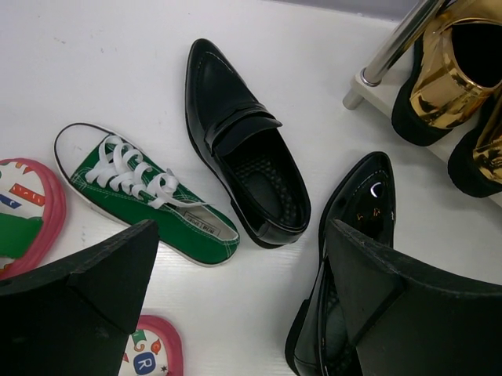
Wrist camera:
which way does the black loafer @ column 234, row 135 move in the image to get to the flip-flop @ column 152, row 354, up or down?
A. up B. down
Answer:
B
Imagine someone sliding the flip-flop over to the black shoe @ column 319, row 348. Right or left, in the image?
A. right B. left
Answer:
A
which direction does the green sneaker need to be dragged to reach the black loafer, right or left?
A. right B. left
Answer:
A
